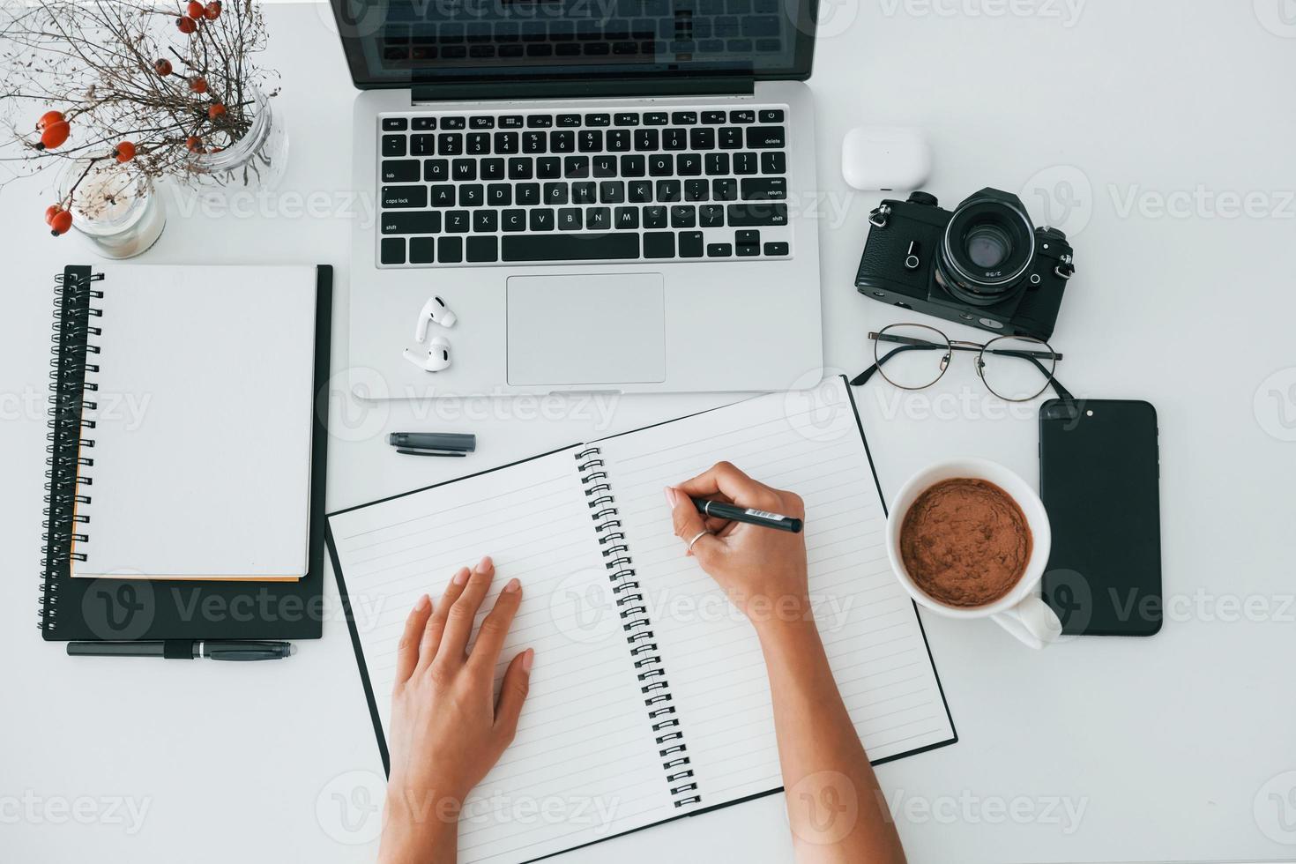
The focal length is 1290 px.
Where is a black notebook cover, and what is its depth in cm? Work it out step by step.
Position in the image: (152, 593)
Opposite edges: (58, 278), (214, 637)
Apparent size = √((214 - 58)² + (637 - 278)²) = 391 px
Real size ≈ 26.1 cm
Depth = focal length × real size / apparent size = 1290 × 26.1 / 391 = 86.1 cm
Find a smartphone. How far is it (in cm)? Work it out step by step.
Position in the image: (1102, 516)
Opposite edges: (1094, 399), (1110, 635)
Apparent size = √((1110 - 1094)² + (635 - 399)²) = 237 px
Real size ≈ 15.7 cm
Depth = focal length × real size / apparent size = 1290 × 15.7 / 237 = 85.5 cm
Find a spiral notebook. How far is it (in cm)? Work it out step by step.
Position in the image: (184, 446)
Opposite edges: (159, 637), (210, 267)
Apparent size = √((210 - 159)² + (637 - 267)²) = 373 px
Real size ≈ 25.0 cm
Depth = focal length × real size / apparent size = 1290 × 25.0 / 373 = 86.5 cm
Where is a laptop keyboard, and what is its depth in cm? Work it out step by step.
Position in the image: (584, 187)
Opposite edges: (383, 190), (787, 182)
Apparent size = √((787 - 383)² + (190 - 182)²) = 404 px
Real size ≈ 27.6 cm
Depth = focal length × real size / apparent size = 1290 × 27.6 / 404 = 88.1 cm
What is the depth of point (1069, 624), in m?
0.844
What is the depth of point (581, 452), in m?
0.872
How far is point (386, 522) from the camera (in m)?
0.867
